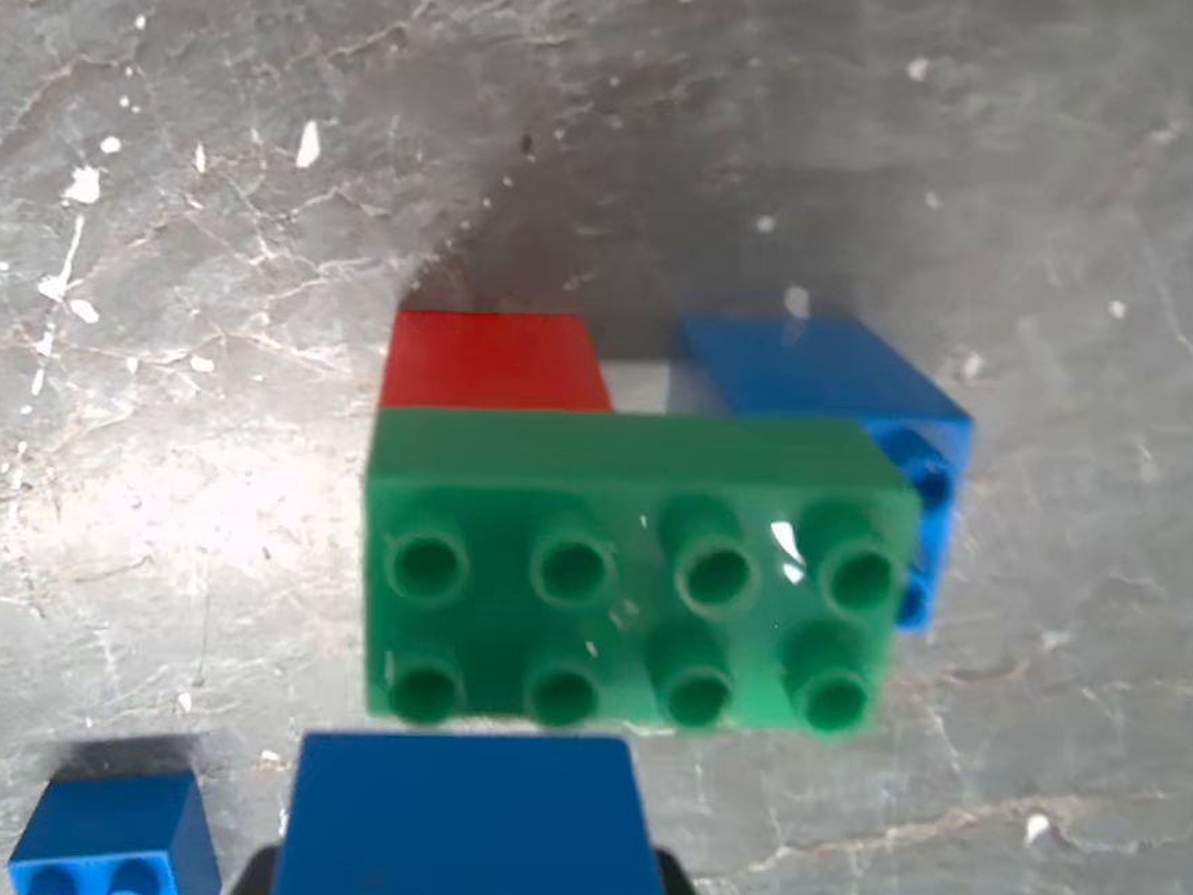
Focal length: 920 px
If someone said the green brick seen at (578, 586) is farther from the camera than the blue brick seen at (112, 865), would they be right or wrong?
Wrong.
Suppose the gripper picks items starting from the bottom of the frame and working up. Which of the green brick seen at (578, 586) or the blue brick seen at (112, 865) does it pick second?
The green brick.
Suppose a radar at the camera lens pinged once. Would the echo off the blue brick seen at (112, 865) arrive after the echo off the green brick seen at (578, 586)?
Yes.
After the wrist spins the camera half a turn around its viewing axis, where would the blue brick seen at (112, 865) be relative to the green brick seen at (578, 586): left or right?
Right.
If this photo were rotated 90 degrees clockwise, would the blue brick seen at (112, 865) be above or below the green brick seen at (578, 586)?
Above.
